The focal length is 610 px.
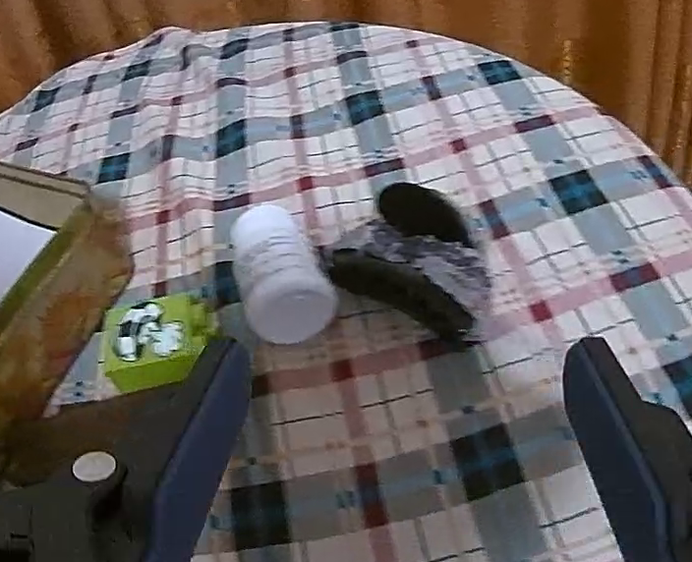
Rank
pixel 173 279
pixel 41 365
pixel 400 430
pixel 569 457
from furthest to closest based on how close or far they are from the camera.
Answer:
pixel 173 279 > pixel 41 365 > pixel 400 430 > pixel 569 457

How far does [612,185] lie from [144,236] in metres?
0.235

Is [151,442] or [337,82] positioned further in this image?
[337,82]

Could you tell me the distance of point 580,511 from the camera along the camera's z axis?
0.175 m

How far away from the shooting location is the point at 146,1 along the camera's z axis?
0.564 metres

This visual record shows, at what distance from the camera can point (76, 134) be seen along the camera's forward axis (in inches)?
14.94

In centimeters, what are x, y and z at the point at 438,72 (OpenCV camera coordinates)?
(5.5, -12.3, 34.1)

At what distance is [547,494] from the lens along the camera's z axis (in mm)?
183

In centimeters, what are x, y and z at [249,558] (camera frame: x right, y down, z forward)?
(-3.5, 9.8, 19.5)

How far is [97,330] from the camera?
0.277 meters

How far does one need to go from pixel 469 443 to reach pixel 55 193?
23.7 cm

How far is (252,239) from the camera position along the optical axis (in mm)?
247

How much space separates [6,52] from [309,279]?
597mm

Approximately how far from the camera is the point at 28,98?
0.418 m

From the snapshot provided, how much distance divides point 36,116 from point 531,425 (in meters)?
0.401

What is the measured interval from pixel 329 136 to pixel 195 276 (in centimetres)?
11.3

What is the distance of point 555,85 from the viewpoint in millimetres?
312

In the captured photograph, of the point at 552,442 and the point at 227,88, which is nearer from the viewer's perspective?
the point at 552,442

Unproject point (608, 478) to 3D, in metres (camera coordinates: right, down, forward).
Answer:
(0.041, 0.033, 0.088)

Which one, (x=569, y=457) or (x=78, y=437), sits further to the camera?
(x=78, y=437)

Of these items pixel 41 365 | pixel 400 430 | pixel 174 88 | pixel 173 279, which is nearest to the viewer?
pixel 400 430

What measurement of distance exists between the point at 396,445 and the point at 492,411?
3.6cm

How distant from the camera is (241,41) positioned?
0.415m
